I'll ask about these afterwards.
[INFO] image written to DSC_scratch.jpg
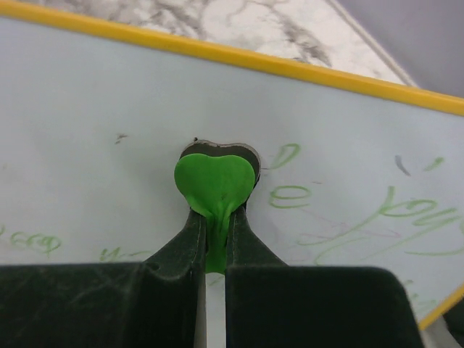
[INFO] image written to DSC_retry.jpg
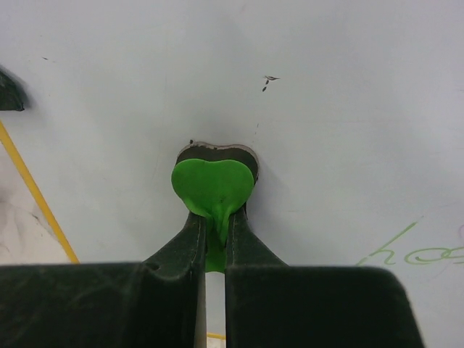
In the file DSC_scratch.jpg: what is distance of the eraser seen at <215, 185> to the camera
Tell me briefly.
12.1 centimeters from the camera.
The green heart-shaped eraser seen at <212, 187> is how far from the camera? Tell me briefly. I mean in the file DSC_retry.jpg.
It's 11.9 centimeters away.
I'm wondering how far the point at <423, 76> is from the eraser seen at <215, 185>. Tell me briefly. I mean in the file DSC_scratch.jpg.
About 41.0 centimeters apart.
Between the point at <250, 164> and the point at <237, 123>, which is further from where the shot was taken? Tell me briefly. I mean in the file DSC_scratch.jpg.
the point at <237, 123>
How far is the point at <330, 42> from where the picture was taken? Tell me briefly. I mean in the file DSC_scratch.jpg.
The depth is 40.5 centimeters.
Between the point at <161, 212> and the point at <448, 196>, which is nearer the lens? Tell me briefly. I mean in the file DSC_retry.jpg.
The point at <448, 196>, I think.
